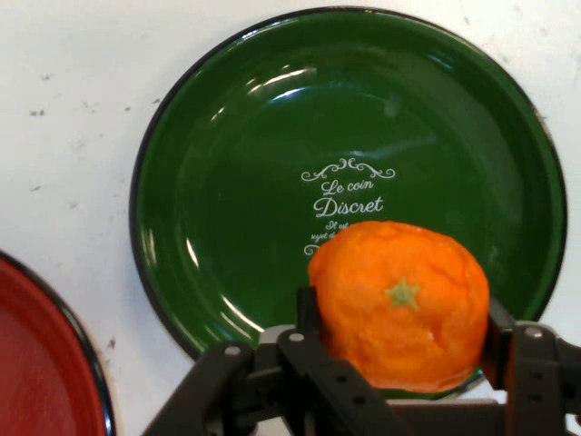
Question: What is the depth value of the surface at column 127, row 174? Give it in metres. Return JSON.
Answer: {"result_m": 0.326}

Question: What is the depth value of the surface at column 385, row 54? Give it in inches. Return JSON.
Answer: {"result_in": 12.9}

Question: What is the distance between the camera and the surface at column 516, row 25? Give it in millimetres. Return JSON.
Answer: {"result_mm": 347}

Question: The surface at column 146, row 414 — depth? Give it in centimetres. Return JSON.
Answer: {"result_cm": 28.8}

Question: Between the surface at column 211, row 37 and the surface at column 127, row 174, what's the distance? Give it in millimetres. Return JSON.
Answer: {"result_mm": 103}

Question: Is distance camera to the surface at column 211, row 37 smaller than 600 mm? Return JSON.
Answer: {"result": true}

